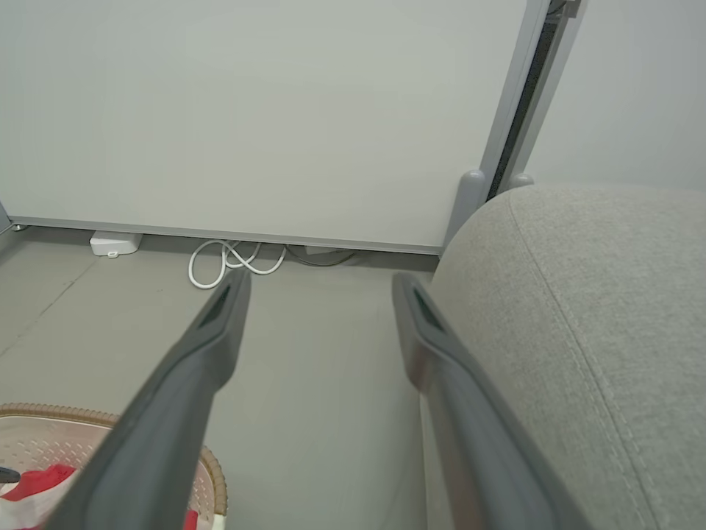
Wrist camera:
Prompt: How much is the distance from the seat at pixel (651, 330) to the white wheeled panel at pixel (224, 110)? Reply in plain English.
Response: Taking depth into account, the seat at pixel (651, 330) and the white wheeled panel at pixel (224, 110) are 59.0 cm apart.

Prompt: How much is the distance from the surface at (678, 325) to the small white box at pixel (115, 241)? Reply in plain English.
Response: Taking depth into account, the surface at (678, 325) and the small white box at pixel (115, 241) are 87.8 cm apart.

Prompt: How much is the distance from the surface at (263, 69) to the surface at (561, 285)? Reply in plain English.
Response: Taking depth into account, the surface at (263, 69) and the surface at (561, 285) are 49.7 cm apart.

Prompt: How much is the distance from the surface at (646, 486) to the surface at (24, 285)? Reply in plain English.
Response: Taking depth into account, the surface at (646, 486) and the surface at (24, 285) are 92.0 cm apart.

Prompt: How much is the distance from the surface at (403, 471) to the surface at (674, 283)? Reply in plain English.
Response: Taking depth into account, the surface at (403, 471) and the surface at (674, 283) are 37.7 cm apart.

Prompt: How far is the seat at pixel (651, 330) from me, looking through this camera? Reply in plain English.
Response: The seat at pixel (651, 330) lies at roughly 19.7 cm from the camera.

